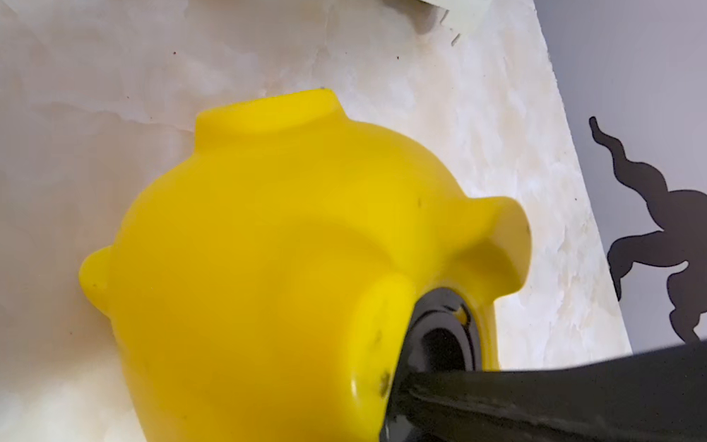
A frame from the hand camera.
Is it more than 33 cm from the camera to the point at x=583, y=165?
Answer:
Yes
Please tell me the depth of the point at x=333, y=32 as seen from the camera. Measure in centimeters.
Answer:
24.3 cm or so.
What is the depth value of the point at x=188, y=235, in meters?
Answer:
0.095 m, roughly.
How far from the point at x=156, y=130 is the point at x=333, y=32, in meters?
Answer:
About 0.109 m.
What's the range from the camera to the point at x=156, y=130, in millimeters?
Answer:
Roughly 170 mm from the viewpoint.
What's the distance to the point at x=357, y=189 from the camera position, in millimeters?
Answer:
98 mm from the camera.
